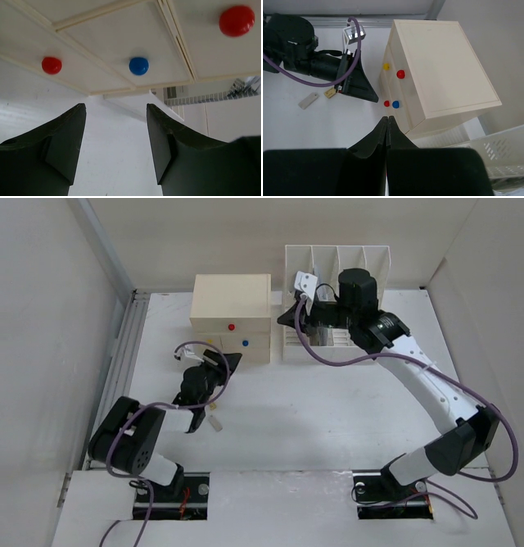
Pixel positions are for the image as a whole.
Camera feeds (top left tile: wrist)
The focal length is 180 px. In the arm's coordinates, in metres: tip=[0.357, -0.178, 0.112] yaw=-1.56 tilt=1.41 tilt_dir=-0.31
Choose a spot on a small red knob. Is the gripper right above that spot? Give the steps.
Small red knob: pixel (51, 64)
Going straight down, the gripper lands at: (29, 116)
Error right in the picture: about -0.017 m (as if seen from straight overhead; perspective puts the point's pixel right of the landing spot)
Error up in the picture: about 0.046 m
Picture right, in the arm's axes = (cos(yaw), sin(yaw)) = (cos(-1.56), sin(-1.56)) = (0.011, -1.000)
Picture up, in the arm's axes = (-sin(yaw), cos(yaw)) = (1.000, 0.011)
Move = error right * picture right + error up * picture up = -0.017 * (0.011, -1.000) + 0.046 * (1.000, 0.011) = (0.046, 0.018) m
Target = tip + move = (0.357, -0.178) + (0.046, 0.018) = (0.403, -0.160) m
Length of the move = sqrt(0.046^2 + 0.018^2) = 0.049 m
Lined up (within 0.02 m)? 0.049 >= 0.02, so no
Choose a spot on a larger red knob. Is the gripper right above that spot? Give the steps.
Larger red knob: pixel (236, 20)
Going straight down, the gripper lands at: (29, 116)
Error right in the picture: about -0.017 m (as if seen from straight overhead; perspective puts the point's pixel right of the landing spot)
Error up in the picture: about 0.040 m
Picture right, in the arm's axes = (cos(yaw), sin(yaw)) = (cos(-1.56), sin(-1.56)) = (0.011, -1.000)
Picture up, in the arm's axes = (-sin(yaw), cos(yaw)) = (1.000, 0.011)
Move = error right * picture right + error up * picture up = -0.017 * (0.011, -1.000) + 0.040 * (1.000, 0.011) = (0.040, 0.017) m
Target = tip + move = (0.357, -0.178) + (0.040, 0.017) = (0.397, -0.161) m
Length of the move = sqrt(0.040^2 + 0.017^2) = 0.043 m
Lined up (within 0.02 m)? 0.043 >= 0.02, so no
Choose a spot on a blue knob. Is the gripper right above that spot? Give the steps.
Blue knob: pixel (137, 65)
Going straight down, the gripper lands at: (29, 116)
Error right in the picture: about 0.018 m
Error up in the picture: about 0.042 m
Picture right, in the arm's axes = (cos(yaw), sin(yaw)) = (cos(-1.56), sin(-1.56)) = (0.011, -1.000)
Picture up, in the arm's axes = (-sin(yaw), cos(yaw)) = (1.000, 0.011)
Move = error right * picture right + error up * picture up = 0.018 * (0.011, -1.000) + 0.042 * (1.000, 0.011) = (0.042, -0.018) m
Target = tip + move = (0.357, -0.178) + (0.042, -0.018) = (0.399, -0.196) m
Length of the move = sqrt(0.042^2 + (-0.018)^2) = 0.046 m
Lined up (within 0.02 m)? 0.046 >= 0.02, so no
